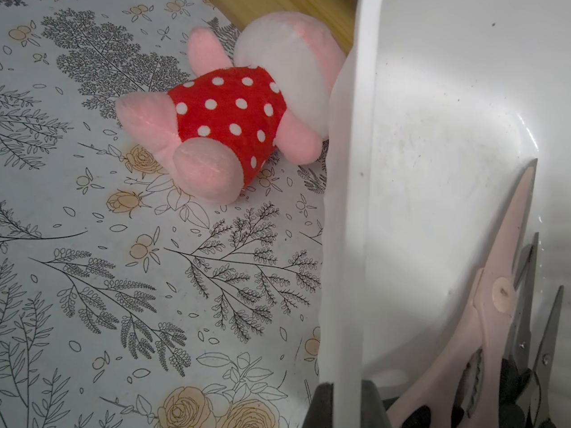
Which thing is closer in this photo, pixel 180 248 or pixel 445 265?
pixel 445 265

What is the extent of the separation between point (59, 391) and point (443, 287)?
0.687ft

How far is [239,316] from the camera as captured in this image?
8.64 inches

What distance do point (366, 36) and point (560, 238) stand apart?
6.22 inches

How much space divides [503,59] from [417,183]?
73 millimetres

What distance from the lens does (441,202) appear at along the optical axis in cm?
14.0

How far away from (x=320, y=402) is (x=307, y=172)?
0.226 metres

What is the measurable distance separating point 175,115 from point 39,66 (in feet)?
0.452

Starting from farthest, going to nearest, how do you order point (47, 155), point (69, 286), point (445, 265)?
point (47, 155) > point (69, 286) > point (445, 265)

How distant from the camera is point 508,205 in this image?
0.145 meters

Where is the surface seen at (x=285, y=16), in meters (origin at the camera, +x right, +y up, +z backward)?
(0.002, 0.142, -0.240)

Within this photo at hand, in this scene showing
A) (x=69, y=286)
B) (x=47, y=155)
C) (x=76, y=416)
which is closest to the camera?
(x=76, y=416)

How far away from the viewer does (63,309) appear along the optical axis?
20.4cm

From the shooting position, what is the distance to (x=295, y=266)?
24.3 cm

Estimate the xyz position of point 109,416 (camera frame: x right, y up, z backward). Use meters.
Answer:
(-0.095, -0.105, -0.185)

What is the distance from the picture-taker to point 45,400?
18.4 centimetres

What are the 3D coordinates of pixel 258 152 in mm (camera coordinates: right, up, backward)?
(-17, 41, -224)

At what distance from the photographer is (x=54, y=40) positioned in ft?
0.945

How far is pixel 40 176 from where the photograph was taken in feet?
0.777

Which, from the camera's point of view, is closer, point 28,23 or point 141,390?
point 141,390

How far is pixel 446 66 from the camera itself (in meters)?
0.142

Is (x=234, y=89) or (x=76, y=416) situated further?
(x=234, y=89)

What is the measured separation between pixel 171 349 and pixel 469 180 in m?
0.200
